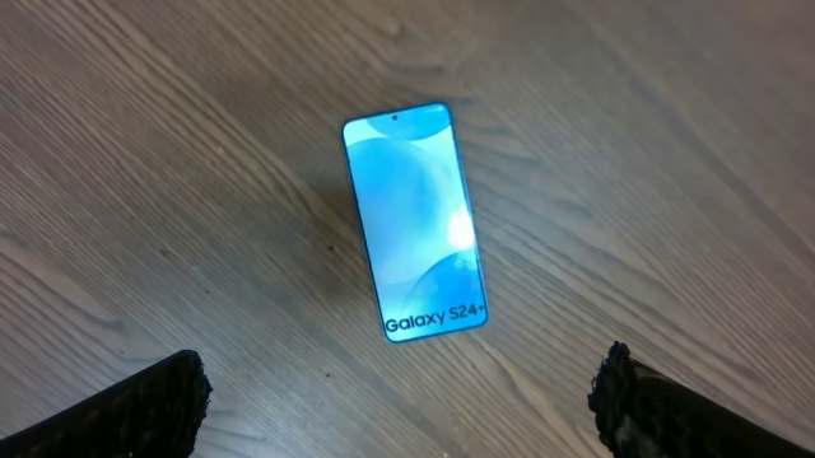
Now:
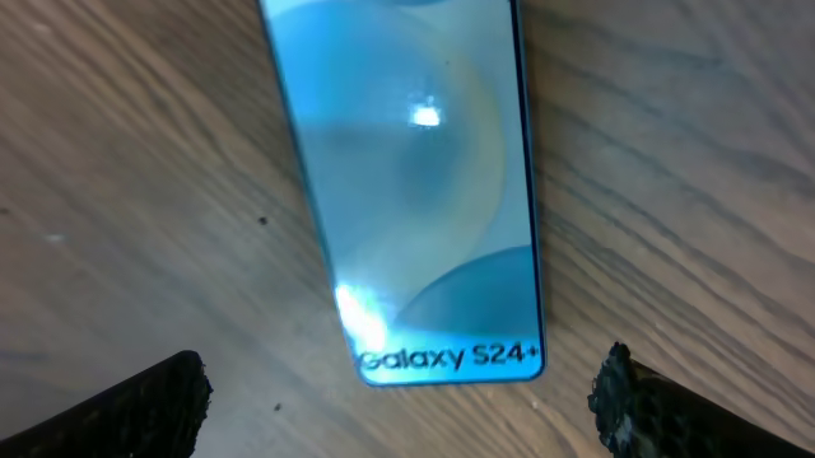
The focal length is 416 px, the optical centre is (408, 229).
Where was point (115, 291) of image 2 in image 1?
[227, 301]
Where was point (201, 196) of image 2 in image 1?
[295, 235]
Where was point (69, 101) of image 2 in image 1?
[226, 186]
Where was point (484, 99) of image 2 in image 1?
[446, 179]
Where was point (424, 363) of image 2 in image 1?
[423, 322]
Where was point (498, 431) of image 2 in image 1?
[467, 371]
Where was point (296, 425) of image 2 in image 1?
[339, 387]
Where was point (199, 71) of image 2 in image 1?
[303, 170]
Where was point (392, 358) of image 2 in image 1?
[405, 322]
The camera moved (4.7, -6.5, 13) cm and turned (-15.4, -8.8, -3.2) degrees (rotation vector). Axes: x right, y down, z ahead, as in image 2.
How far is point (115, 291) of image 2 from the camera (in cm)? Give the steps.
Match in image 1: (227, 301)
Lens distortion: small
Without the rotation = (227, 301) rotated by (15.4, 8.8, 3.2) degrees = (300, 179)
Shift in x = 300 - 115 = 185 px
Pixels from centre = 300 - 408 = -108 px
Depth = (focal length * move right - pixels from centre * move ahead) / shift = (416 * 4.7 - (-108) * 13) / 185 = (1955.2 - (-1404)) / 185 = 3359.2 / 185 = 18.2 cm
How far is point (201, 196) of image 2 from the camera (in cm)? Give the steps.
Match in image 1: (295, 235)
Lens distortion: small
Without the rotation = (295, 235) rotated by (15.4, 8.8, 3.2) degrees = (362, 118)
Shift in x = 362 - 201 = 161 px
Pixels from centre = 362 - 408 = -46 px
Depth = (focal length * move right - pixels from centre * move ahead) / shift = (416 * 4.7 - (-46) * 13) / 161 = (1955.2 - (-598)) / 161 = 2553.2 / 161 = 15.9 cm
